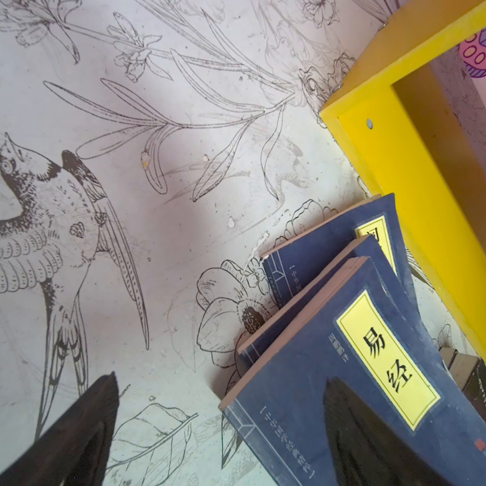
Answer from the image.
**On which side should I place a label so it stays clear of the navy book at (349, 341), right or left?**
Left

**After exchanging the two side halves of this picture, would the right half contain the navy book?**
No

